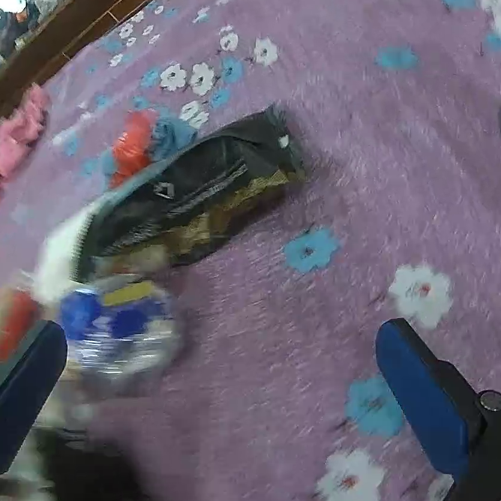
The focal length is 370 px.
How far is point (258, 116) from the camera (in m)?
0.188
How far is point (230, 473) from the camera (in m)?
0.117
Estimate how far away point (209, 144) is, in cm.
17.2
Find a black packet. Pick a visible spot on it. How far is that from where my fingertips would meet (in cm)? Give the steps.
Where the fingertips would meet: at (222, 315), depth ≈ 12.9 cm
Black packet: at (179, 209), depth ≈ 17.7 cm
Forward = object depth - fingertip depth = 17.7 - 12.9 = 4.8 cm
Right of the fingertips ≈ -2.0 cm
Down from the fingertips ≈ -3.9 cm
Straight-line distance = √(forward² + right² + down²) = √(4.8² + (-2.0)² + (-3.9)²) = 6.5 cm
